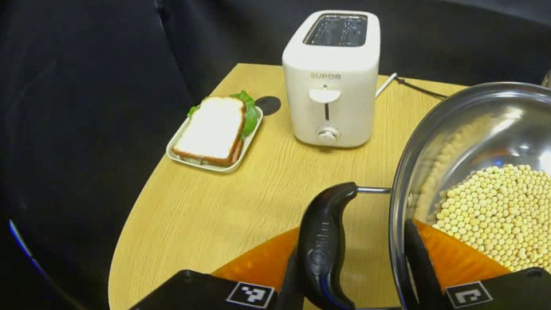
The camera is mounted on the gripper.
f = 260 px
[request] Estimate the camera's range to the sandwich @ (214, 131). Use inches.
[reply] 14.9 in
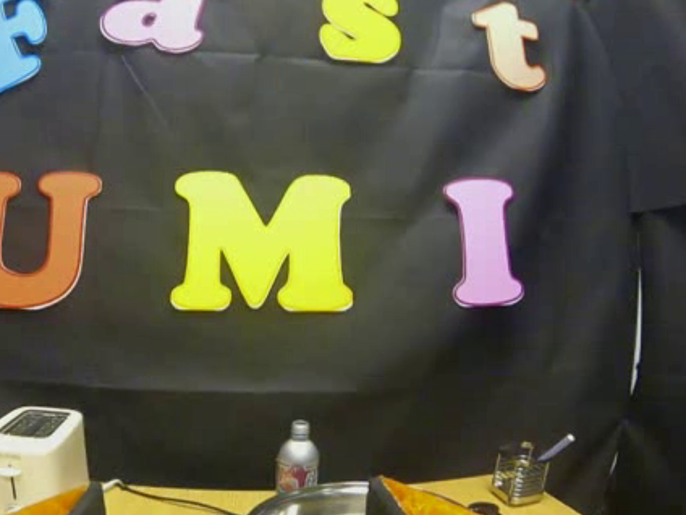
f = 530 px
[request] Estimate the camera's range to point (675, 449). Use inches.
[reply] 34.7 in
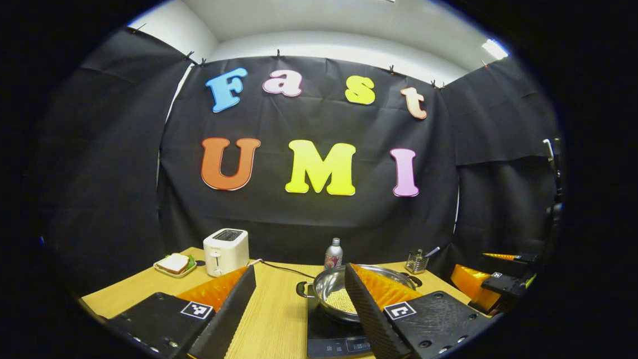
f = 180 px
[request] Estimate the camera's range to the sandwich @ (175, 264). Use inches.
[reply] 15.2 in
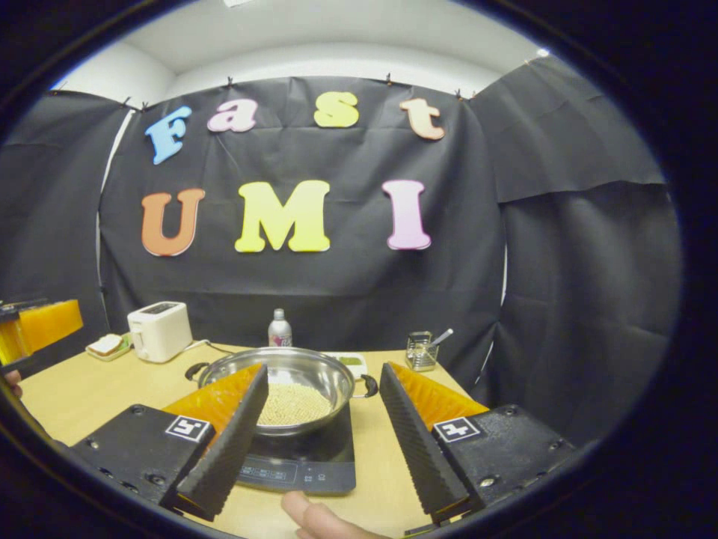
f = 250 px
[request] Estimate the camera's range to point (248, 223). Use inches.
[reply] 32.4 in
